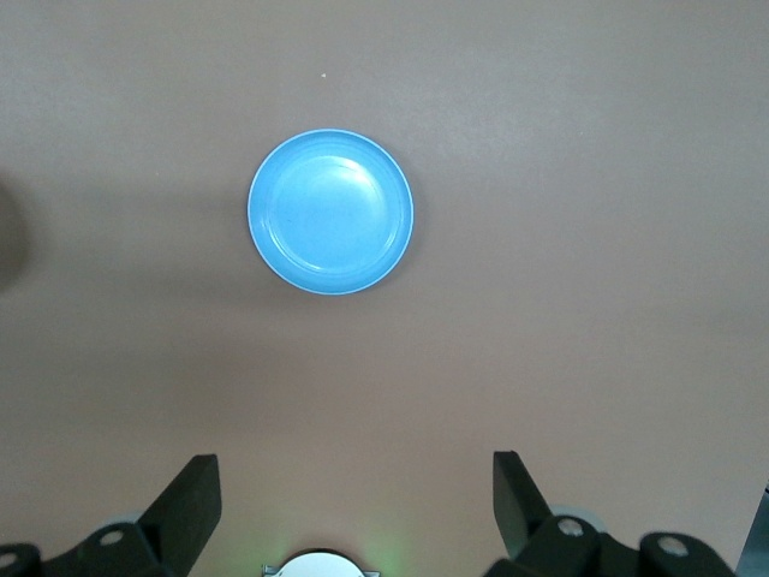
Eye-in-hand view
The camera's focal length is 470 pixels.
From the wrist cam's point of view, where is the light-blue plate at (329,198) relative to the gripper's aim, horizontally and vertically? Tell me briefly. Roughly 5.5 cm to the left and 12.3 cm up.
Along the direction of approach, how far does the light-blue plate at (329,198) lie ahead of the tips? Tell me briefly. Approximately 41.8 cm.
